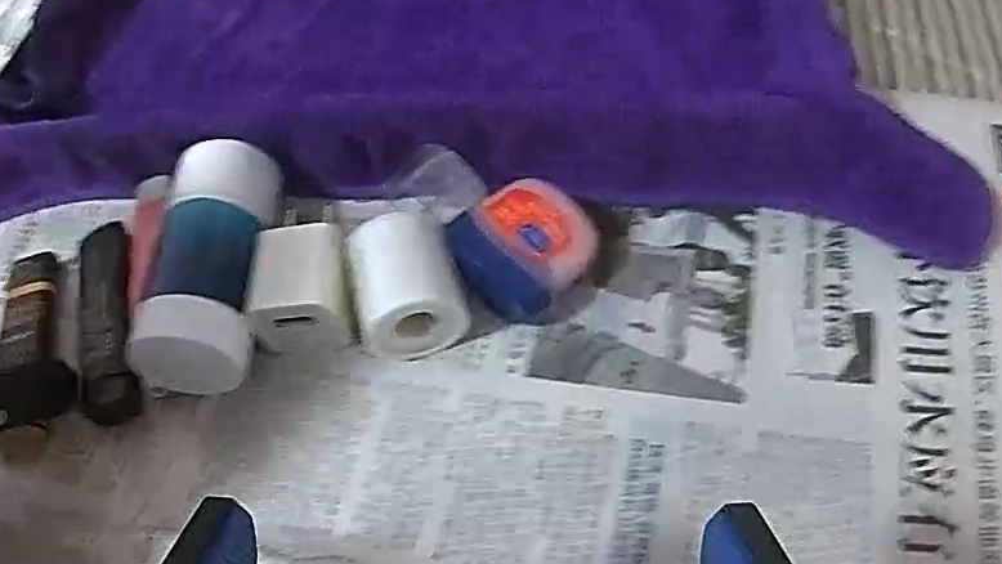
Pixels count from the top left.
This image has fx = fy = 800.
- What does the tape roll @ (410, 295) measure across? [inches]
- around 1.1 inches
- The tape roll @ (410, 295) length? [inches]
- around 1.6 inches
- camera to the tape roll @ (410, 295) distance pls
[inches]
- around 8.1 inches
